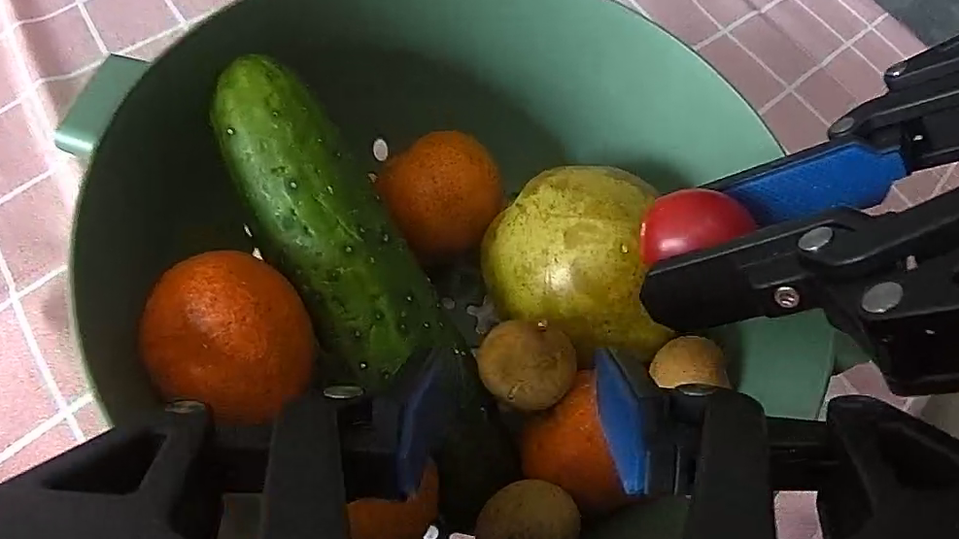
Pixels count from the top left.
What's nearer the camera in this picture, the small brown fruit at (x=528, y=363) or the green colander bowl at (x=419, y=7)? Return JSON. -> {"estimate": "small brown fruit"}
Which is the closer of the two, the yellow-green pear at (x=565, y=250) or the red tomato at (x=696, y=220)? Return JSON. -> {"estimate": "red tomato"}
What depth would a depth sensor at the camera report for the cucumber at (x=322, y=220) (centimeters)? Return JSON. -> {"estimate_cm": 18.3}
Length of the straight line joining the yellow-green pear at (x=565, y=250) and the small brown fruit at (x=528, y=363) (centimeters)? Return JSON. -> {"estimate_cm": 3.4}
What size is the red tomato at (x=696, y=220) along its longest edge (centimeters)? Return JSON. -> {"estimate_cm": 2.5}
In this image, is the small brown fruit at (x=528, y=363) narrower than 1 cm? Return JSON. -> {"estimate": false}
